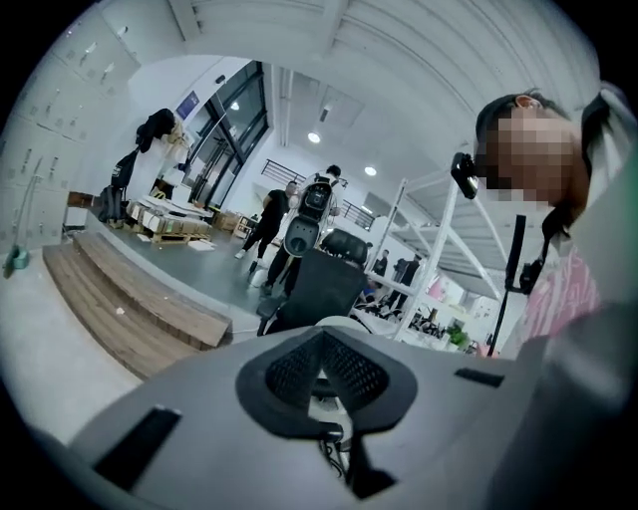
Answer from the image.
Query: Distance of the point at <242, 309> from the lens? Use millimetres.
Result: The depth is 1133 mm.
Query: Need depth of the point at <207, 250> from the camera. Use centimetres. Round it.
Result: It's about 189 cm away.
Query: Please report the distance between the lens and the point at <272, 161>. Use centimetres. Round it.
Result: The camera is 599 cm from the point at <272, 161>.
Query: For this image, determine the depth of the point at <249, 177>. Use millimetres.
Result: Close to 5200 mm.
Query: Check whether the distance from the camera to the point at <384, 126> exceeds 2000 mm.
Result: Yes.
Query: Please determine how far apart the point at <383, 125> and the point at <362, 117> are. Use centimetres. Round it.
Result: I'd say 67 cm.
